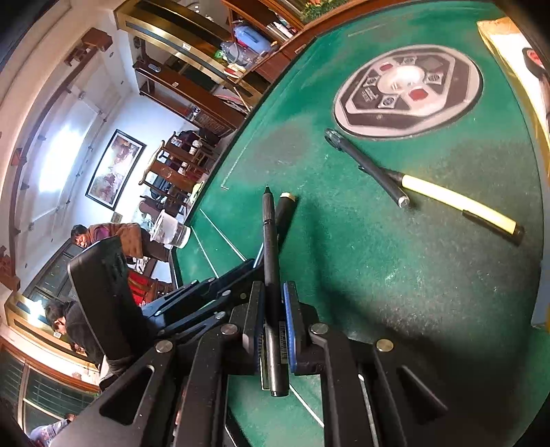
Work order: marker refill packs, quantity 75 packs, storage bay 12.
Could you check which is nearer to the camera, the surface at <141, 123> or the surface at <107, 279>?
That would be the surface at <107, 279>.
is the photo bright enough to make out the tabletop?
Yes, well lit.
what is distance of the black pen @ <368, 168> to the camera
Depth: 0.5 feet.
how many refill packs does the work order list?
The work order lists 75 packs.
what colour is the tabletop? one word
Green
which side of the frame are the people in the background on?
They are on the left side of the frame.
